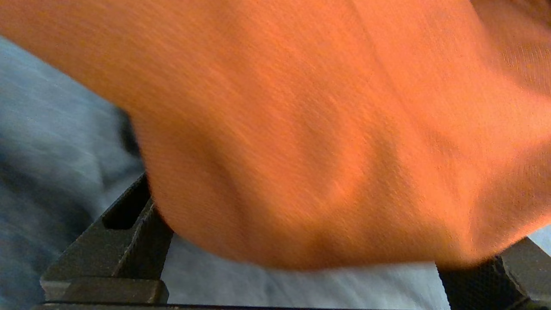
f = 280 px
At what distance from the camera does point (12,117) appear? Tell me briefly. 99 millimeters or so.
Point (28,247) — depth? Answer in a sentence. That's 103 millimeters.
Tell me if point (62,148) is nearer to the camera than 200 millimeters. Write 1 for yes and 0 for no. 1
